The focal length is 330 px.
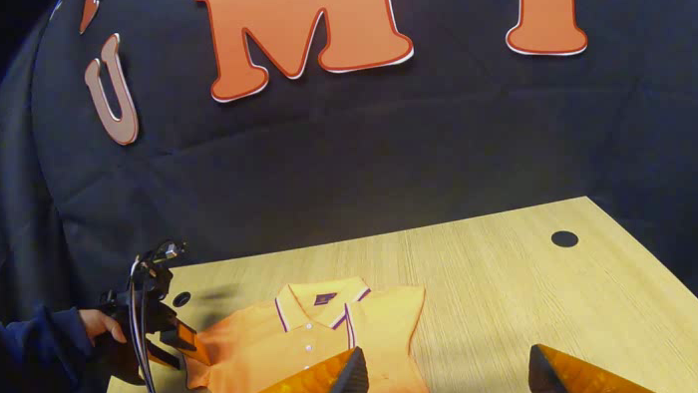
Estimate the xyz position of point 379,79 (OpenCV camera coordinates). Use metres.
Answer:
(0.039, -0.213, 0.484)

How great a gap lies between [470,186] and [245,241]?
1.685 ft

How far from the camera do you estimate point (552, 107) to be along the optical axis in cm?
46.5

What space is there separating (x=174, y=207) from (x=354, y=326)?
52.5 cm

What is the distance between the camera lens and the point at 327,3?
41.5cm

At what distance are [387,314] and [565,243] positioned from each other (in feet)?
1.140

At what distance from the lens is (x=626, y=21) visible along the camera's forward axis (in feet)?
1.062

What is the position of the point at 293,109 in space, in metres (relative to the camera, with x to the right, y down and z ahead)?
(-0.101, -0.168, 0.531)

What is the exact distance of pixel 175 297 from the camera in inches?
25.53

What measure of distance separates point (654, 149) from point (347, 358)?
0.747 meters

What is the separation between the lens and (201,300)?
0.612 metres

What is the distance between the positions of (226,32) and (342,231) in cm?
50.4

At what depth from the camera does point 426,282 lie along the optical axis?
19.56 inches

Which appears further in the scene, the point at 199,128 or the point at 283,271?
the point at 283,271

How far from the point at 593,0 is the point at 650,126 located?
0.329 metres

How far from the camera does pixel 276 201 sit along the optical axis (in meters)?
0.650

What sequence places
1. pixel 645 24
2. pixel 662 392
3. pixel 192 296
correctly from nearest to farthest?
pixel 662 392 → pixel 645 24 → pixel 192 296

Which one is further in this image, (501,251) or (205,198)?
(205,198)

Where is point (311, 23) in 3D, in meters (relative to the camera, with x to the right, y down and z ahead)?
(-0.079, -0.305, 0.437)

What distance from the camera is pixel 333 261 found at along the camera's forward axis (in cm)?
63.1

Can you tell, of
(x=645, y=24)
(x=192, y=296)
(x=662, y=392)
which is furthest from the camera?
(x=192, y=296)

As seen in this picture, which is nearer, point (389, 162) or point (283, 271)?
point (389, 162)

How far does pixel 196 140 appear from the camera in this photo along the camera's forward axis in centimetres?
58.0
